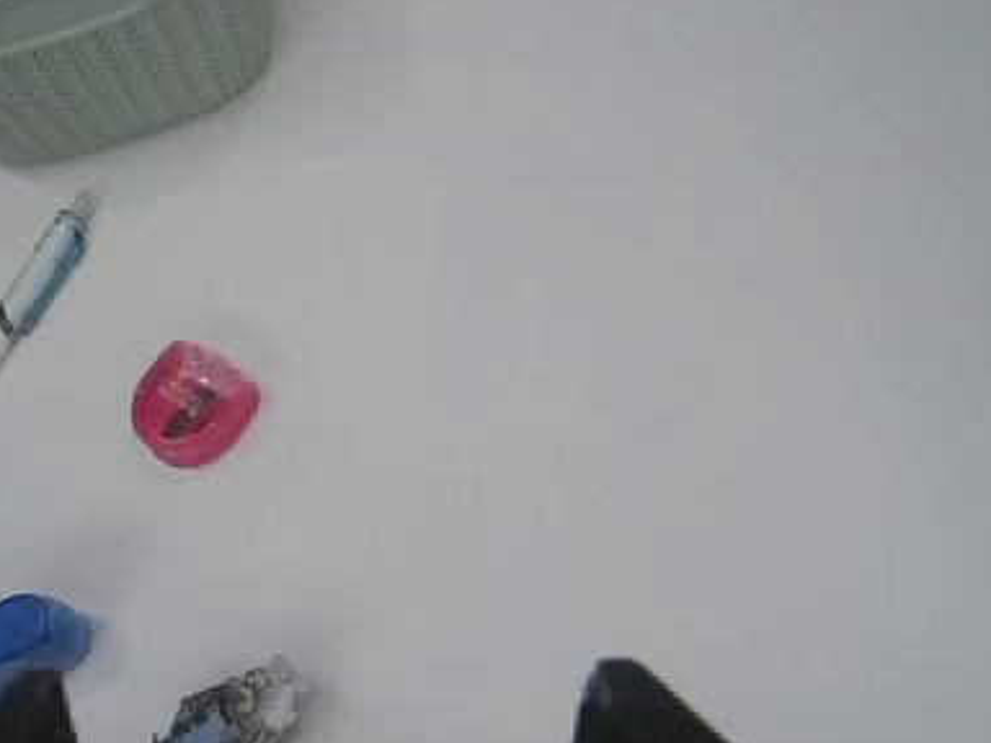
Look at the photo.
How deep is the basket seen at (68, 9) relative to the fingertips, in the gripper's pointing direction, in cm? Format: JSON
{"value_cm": 33.4}
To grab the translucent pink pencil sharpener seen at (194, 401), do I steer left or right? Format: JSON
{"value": "left"}
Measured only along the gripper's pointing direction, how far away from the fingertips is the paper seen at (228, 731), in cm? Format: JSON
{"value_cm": 21.9}
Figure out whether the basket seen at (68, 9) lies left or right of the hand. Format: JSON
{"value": "left"}
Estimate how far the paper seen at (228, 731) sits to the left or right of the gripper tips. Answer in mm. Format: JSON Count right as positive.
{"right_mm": -23}
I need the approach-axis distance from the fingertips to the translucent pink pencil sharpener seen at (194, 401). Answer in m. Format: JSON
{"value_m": 0.297}
